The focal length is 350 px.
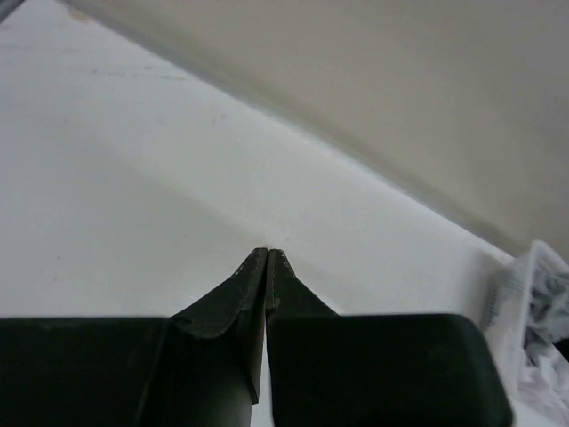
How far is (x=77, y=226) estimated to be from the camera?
1.320ft

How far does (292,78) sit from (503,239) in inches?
23.27

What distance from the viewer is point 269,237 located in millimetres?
514

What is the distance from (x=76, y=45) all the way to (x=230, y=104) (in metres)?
0.229

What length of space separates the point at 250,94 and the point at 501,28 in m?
0.360

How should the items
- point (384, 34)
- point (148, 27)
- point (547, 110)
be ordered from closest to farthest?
point (384, 34), point (547, 110), point (148, 27)

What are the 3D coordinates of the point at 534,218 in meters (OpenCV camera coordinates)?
(0.514, 0.000, 0.685)

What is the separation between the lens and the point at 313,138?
0.624 meters

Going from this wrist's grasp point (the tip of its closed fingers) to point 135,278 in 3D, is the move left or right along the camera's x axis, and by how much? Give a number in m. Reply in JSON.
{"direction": "left", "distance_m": 0.165}

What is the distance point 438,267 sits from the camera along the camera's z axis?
26.08 inches

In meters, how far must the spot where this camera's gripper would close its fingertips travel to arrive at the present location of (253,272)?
0.039

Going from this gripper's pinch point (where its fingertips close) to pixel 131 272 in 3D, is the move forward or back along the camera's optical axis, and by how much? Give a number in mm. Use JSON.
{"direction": "forward", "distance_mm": 262}

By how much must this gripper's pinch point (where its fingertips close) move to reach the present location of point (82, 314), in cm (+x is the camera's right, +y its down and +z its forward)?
(-20.9, 8.8, 22.5)

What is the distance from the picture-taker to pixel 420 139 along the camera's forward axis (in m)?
0.589

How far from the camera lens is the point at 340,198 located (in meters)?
0.605

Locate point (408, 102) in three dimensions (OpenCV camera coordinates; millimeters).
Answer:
(202, -179, 532)

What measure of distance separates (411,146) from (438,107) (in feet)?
0.312

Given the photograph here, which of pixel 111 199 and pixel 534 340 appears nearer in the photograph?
pixel 111 199

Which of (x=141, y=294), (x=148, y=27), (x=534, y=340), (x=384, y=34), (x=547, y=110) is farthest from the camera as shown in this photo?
(x=534, y=340)

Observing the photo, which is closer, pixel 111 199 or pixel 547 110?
pixel 111 199

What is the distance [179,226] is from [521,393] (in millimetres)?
558

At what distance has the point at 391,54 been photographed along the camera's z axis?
1.549ft

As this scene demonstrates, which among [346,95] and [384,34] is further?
[346,95]

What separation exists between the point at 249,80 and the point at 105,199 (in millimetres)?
303

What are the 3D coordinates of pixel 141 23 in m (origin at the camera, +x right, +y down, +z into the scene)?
(-0.211, -0.302, 0.532)

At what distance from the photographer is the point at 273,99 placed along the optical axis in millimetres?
592

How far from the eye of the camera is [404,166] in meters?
0.657
